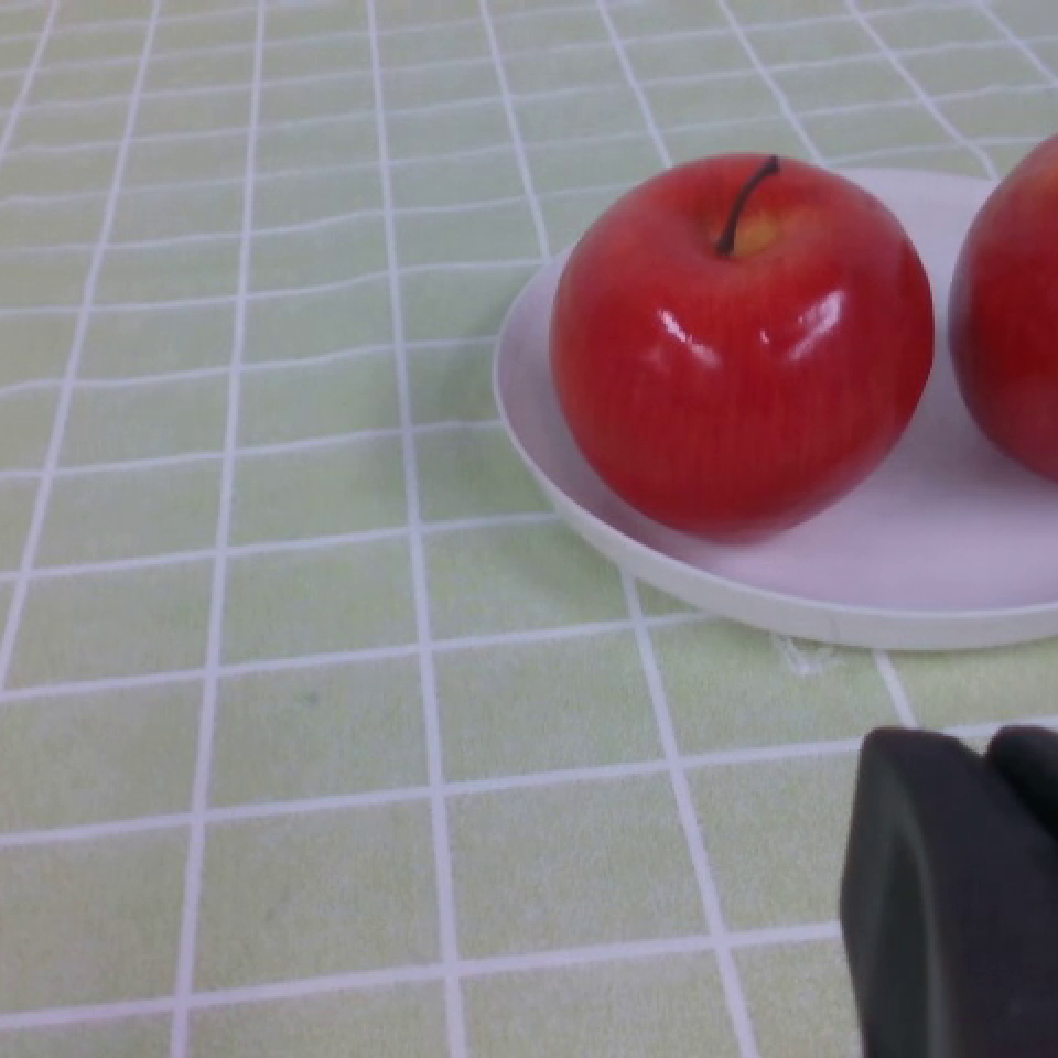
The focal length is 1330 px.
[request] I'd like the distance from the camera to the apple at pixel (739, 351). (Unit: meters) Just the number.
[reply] 0.262
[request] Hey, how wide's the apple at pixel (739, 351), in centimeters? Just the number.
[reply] 8.0
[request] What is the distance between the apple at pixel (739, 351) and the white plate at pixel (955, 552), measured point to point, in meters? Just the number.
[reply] 0.080
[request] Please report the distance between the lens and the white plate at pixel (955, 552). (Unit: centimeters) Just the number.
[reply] 30.2
